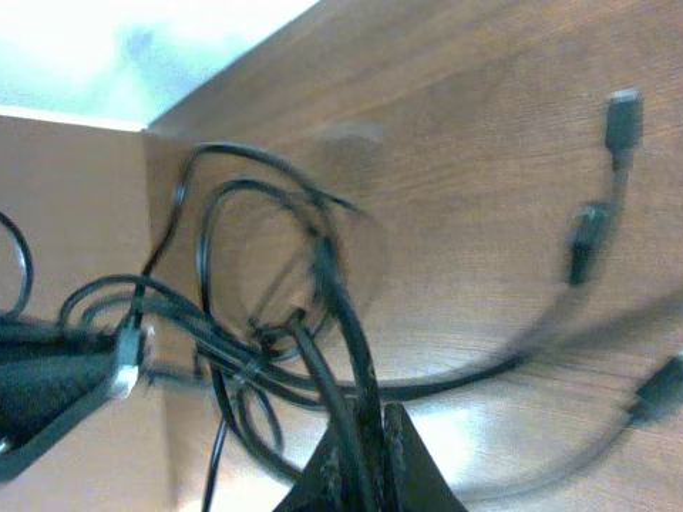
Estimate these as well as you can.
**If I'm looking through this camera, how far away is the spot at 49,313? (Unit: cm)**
~89.6 cm

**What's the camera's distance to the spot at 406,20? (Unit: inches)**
~17.2 in

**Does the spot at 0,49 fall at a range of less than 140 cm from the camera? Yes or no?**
Yes

